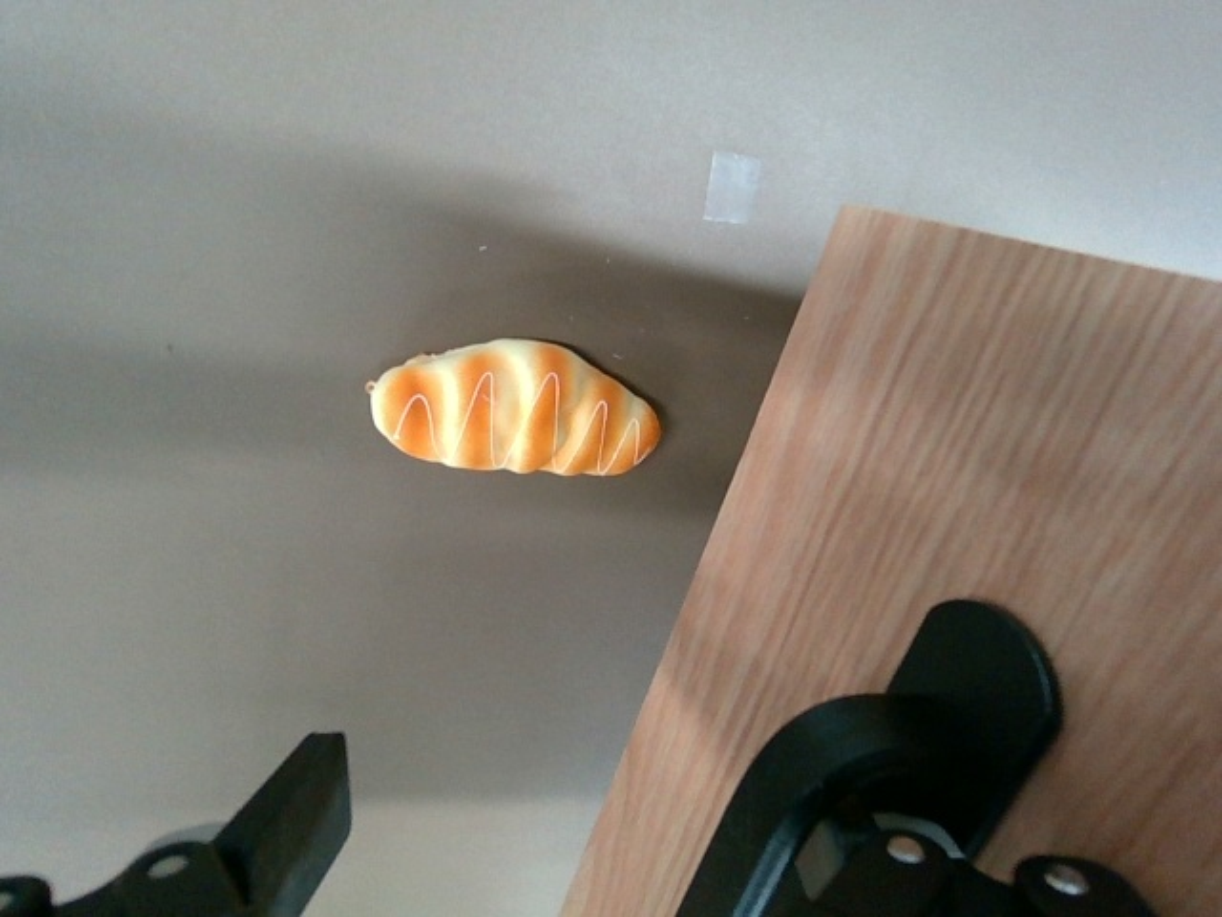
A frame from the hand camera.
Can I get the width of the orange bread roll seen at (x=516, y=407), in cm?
It's about 5.9 cm across.
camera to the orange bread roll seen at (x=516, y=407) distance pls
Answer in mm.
Somewhere near 321 mm.
